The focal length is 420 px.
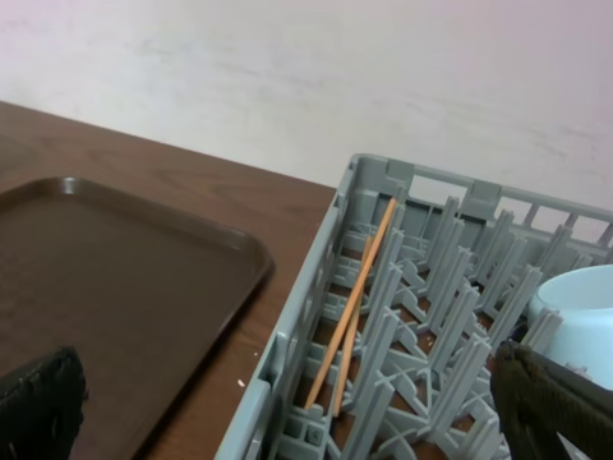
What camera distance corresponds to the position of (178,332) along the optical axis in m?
0.32

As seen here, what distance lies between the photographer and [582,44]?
1.589 feet

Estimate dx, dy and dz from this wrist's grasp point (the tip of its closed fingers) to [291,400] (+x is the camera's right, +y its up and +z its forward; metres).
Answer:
(-0.003, -0.079, 0.180)

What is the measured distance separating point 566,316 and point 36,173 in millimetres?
579

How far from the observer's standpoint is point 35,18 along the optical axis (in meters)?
0.62

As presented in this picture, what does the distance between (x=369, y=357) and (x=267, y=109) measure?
43.1 cm

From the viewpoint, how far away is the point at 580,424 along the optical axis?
68 mm

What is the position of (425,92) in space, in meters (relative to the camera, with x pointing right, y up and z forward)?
(0.152, 0.177, 0.542)

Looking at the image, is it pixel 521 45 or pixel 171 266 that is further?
pixel 521 45

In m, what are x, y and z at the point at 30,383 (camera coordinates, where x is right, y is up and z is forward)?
(-0.052, -0.029, 0.074)

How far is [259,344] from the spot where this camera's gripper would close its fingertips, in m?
0.24

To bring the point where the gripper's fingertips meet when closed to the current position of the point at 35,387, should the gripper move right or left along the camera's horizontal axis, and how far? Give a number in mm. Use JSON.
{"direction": "left", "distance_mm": 45}

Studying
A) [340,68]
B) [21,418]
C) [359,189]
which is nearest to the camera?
[21,418]

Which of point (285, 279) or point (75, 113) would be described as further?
point (75, 113)

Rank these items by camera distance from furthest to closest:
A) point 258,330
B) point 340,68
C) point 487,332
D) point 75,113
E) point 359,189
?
point 75,113
point 340,68
point 359,189
point 487,332
point 258,330

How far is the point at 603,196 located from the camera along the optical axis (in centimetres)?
54.7

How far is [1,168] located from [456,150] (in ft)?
1.94

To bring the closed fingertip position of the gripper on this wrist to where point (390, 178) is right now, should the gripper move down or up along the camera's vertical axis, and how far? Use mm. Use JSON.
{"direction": "up", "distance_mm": 94}

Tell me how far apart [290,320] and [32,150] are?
0.53 meters

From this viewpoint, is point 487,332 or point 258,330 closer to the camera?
point 258,330

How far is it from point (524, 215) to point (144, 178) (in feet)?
1.56

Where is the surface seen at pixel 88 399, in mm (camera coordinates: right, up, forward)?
(-141, -109, 258)

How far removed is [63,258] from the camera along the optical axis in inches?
14.62

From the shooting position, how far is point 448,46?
1.685 ft

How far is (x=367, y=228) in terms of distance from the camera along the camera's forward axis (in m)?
0.50

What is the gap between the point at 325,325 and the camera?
0.35m

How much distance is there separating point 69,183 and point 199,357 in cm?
30.4
